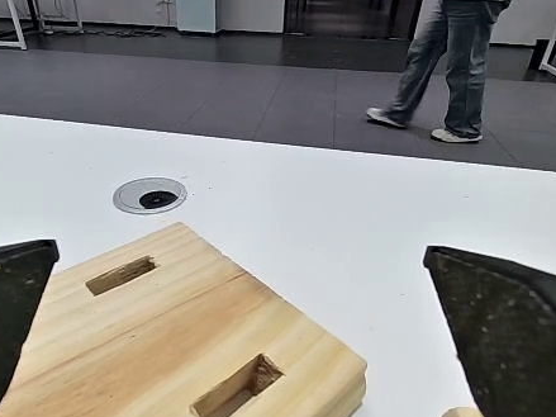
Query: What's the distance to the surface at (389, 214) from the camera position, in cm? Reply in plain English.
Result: About 31.6 centimetres.
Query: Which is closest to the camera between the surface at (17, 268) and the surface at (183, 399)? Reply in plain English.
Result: The surface at (17, 268), I think.
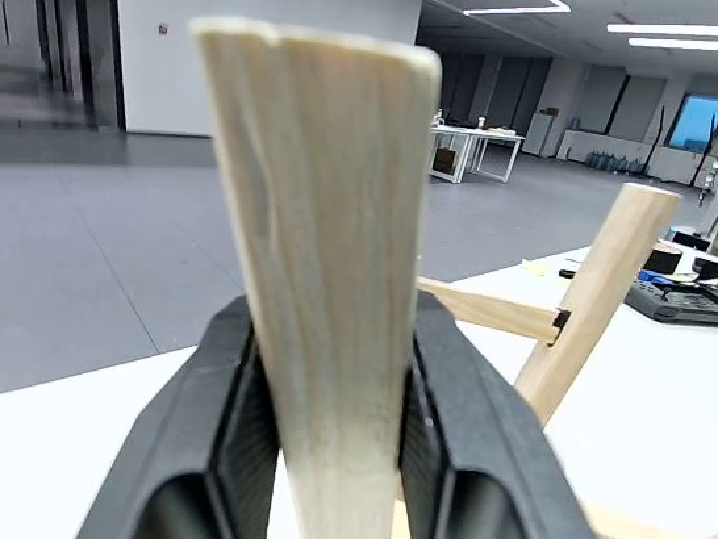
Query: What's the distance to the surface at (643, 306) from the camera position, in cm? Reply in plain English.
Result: About 64.9 centimetres.
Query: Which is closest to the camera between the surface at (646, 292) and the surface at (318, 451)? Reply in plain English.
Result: The surface at (318, 451), I think.
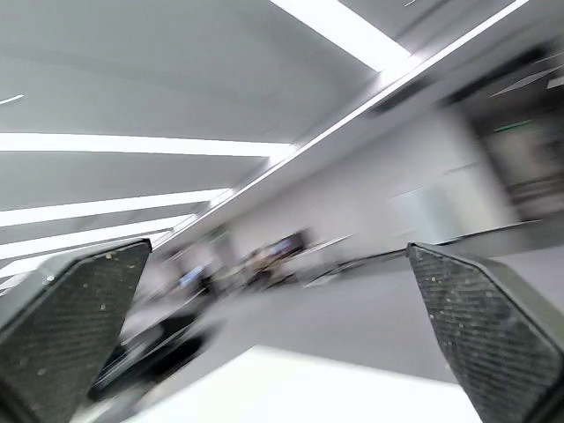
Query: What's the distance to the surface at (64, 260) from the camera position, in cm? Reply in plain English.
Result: About 6.9 centimetres.
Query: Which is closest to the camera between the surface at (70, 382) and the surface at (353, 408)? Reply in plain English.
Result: The surface at (70, 382), I think.
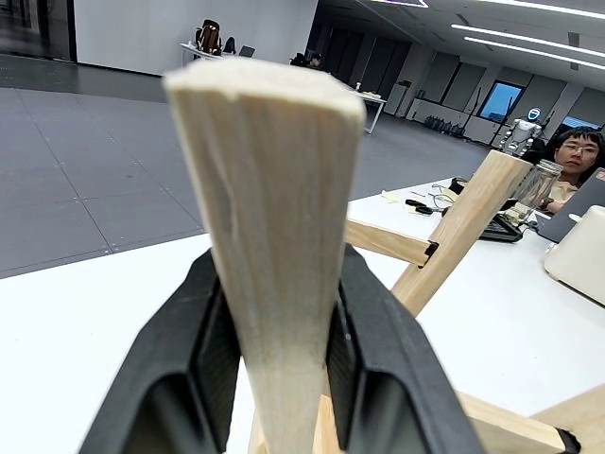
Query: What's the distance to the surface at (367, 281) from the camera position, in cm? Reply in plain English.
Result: About 6.8 centimetres.
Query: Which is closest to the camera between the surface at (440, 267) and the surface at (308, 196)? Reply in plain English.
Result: The surface at (308, 196), I think.
